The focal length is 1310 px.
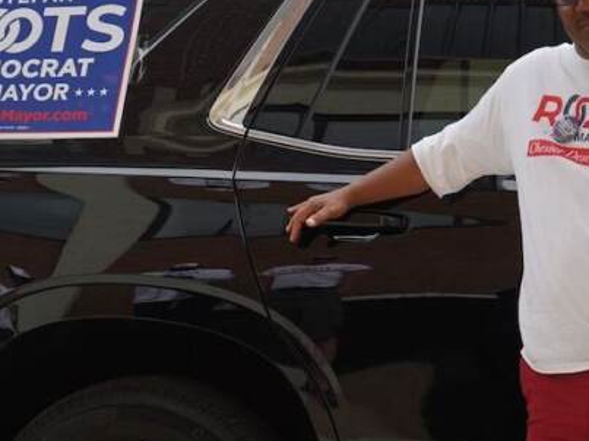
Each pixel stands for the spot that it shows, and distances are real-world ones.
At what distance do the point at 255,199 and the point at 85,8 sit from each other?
72 cm

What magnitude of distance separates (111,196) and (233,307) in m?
0.41

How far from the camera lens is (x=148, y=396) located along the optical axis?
3.15m

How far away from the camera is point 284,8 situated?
10.8 feet

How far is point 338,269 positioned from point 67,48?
37.0 inches

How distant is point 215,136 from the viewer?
3214 millimetres

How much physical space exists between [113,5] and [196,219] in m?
0.64

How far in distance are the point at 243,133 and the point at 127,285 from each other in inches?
18.1

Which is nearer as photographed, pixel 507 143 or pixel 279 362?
pixel 507 143

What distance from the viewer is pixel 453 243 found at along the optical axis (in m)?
2.98

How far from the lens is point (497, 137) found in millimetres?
2686

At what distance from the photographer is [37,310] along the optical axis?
10.5 feet

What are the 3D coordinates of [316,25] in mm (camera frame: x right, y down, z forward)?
(54, -482, 3250)

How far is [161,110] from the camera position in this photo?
3.26 metres

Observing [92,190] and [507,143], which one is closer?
[507,143]

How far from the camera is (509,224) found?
2.95 meters

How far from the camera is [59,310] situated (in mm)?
3179

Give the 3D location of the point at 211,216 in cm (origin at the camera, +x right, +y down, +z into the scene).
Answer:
(-20, -1, 314)

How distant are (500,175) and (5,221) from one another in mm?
1222

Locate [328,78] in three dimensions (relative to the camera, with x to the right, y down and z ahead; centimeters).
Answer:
(8, -35, 321)
